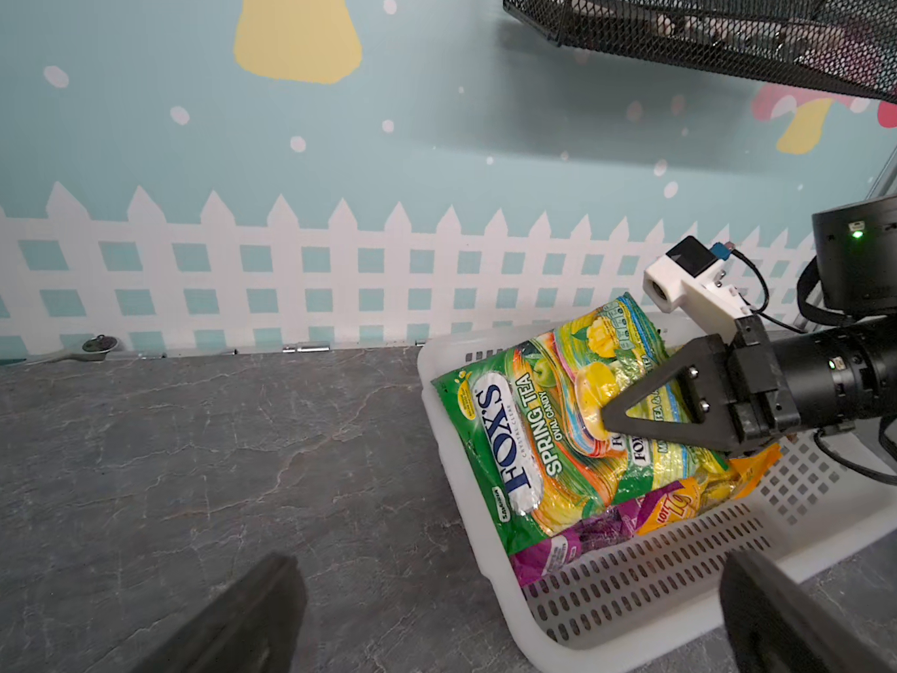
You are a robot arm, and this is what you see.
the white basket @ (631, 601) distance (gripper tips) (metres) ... 0.310
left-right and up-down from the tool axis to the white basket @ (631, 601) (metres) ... 0.100 right and 0.247 down
